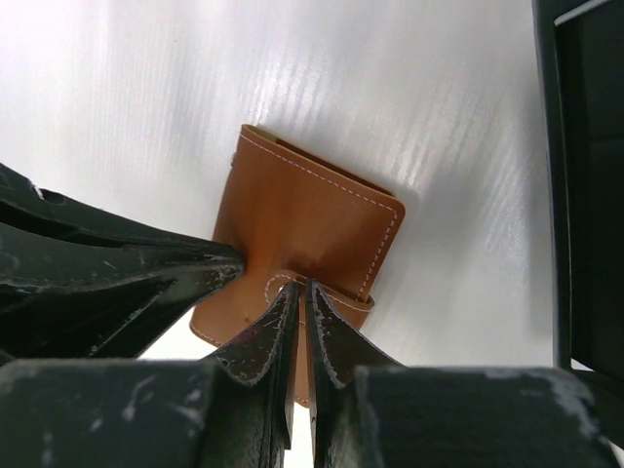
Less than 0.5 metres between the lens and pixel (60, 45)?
Yes

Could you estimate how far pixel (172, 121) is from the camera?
I'd say 19.0 centimetres.

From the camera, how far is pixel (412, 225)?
15.0 centimetres, roughly.

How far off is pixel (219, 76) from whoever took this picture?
I'd say 17.2 centimetres.

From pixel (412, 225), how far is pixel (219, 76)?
It comes to 10.8 centimetres.

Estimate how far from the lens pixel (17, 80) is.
About 23.9 centimetres.

